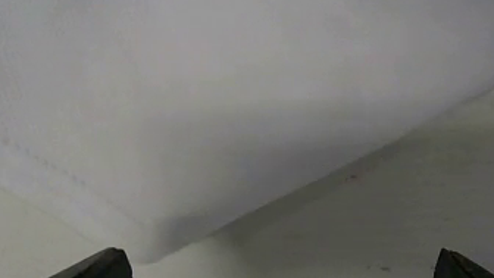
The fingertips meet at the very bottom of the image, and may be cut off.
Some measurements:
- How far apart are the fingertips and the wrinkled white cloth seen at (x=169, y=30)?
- 7.2 cm
